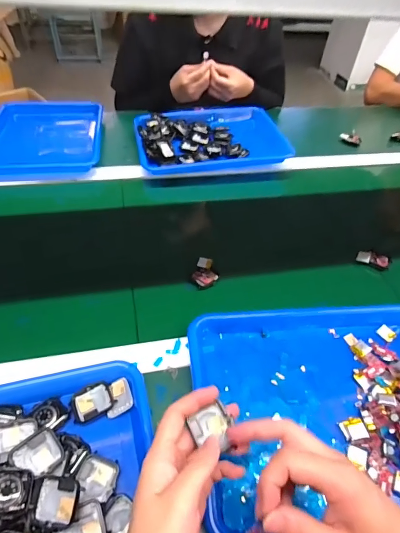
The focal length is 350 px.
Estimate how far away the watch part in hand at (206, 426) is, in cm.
31.2
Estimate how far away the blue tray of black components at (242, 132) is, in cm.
83.5
